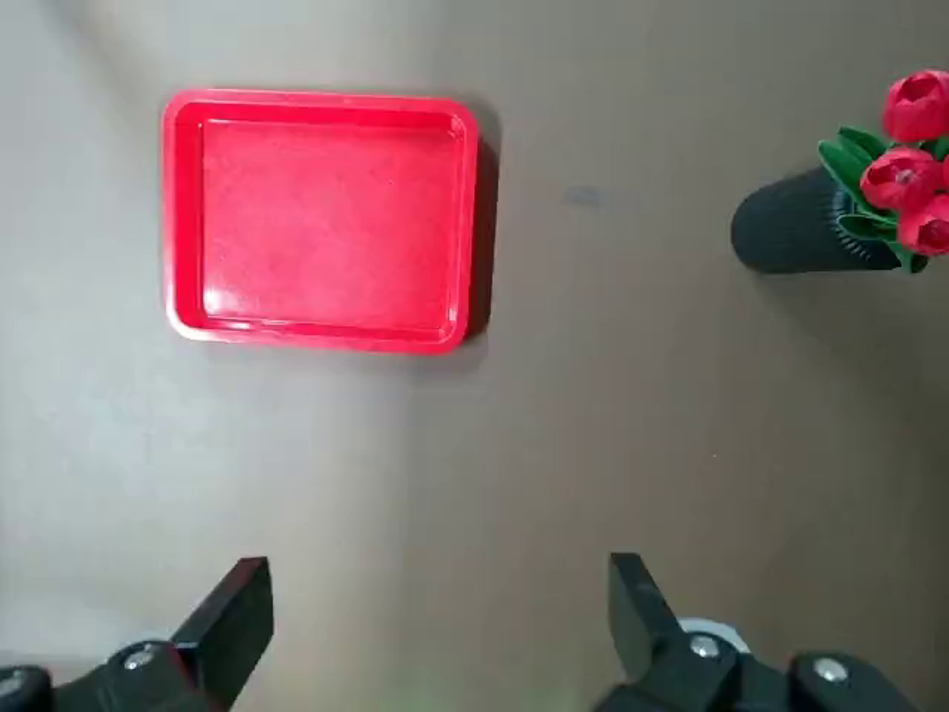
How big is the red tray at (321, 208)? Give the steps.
Physical span ≈ 32.8 cm
Edges: (165, 212), (471, 228)
Apparent span = √((471 - 165)² + (228 - 212)²) = 306 px
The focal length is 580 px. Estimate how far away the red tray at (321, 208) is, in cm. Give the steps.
Distance = focal length · physical span / apparent span = 580 · 32.8 / 306 = 62.2 cm
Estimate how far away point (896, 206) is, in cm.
32.3
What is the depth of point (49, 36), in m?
0.620
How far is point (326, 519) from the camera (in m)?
0.677
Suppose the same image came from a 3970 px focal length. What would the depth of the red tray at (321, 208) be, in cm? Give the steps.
Distance = focal length · physical span / apparent span = 3970 · 32.8 / 306 = 425.5 cm
